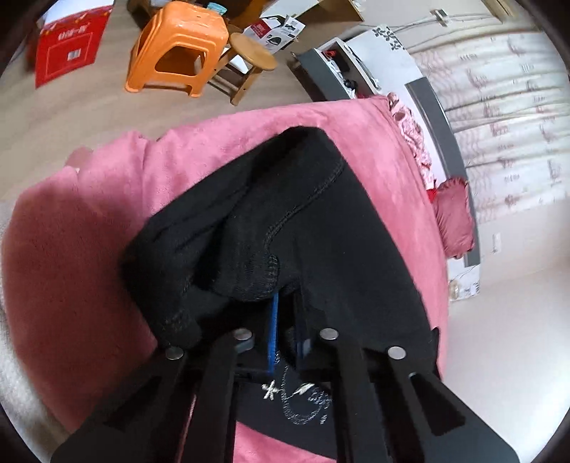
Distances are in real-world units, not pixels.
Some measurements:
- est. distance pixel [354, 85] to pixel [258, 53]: 99.0 centimetres
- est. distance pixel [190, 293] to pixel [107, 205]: 6.1 centimetres
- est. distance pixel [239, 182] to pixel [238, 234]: 3.7 centimetres
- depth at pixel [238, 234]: 11.2 centimetres
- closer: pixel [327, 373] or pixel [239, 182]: pixel [327, 373]
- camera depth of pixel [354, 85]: 129.9 centimetres
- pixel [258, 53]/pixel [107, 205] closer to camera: pixel [107, 205]
